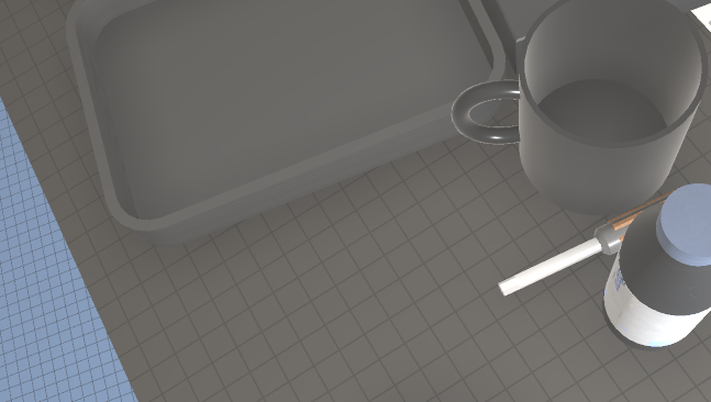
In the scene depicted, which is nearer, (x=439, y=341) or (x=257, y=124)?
(x=439, y=341)

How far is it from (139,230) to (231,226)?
57 mm

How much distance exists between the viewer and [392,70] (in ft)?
1.771

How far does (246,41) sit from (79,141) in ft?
0.426

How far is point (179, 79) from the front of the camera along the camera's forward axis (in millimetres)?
566

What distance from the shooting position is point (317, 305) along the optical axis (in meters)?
0.499

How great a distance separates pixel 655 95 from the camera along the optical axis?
1.609ft

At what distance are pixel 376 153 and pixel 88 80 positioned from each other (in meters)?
0.195

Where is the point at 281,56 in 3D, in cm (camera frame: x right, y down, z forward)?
(-4.9, -9.5, 55.8)

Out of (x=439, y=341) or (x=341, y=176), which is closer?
(x=439, y=341)

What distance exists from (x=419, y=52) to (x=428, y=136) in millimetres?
66

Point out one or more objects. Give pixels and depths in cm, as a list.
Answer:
- mug [599,93]: 50.8 cm
- bottle [673,267]: 34.4 cm

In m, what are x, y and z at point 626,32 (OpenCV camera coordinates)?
(0.147, -0.091, 0.456)

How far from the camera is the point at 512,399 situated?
46.1cm

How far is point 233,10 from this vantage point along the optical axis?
57.8 cm

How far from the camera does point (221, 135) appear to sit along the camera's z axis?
54.6 centimetres

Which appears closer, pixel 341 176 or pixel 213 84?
pixel 341 176

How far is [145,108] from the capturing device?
0.563 m
